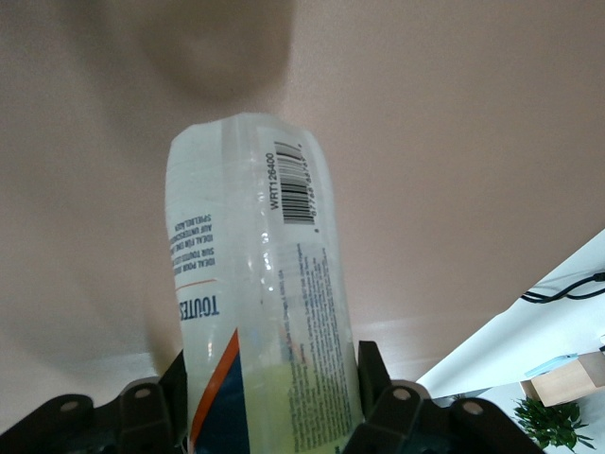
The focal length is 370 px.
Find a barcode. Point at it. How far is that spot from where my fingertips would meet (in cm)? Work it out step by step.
Where the fingertips would meet: at (282, 369), depth ≈ 16.4 cm
Barcode: at (295, 179), depth ≈ 13.3 cm
Forward = object depth - fingertip depth = 13.3 - 16.4 = -3.1 cm
Right of the fingertips ≈ 0.7 cm
Down from the fingertips ≈ -8.1 cm
Distance = √(forward² + right² + down²) = √((-3.1)² + 0.7² + (-8.1)²) = 8.7 cm
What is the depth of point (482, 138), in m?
0.264
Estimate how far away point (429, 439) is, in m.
0.103
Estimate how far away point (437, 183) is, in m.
0.294
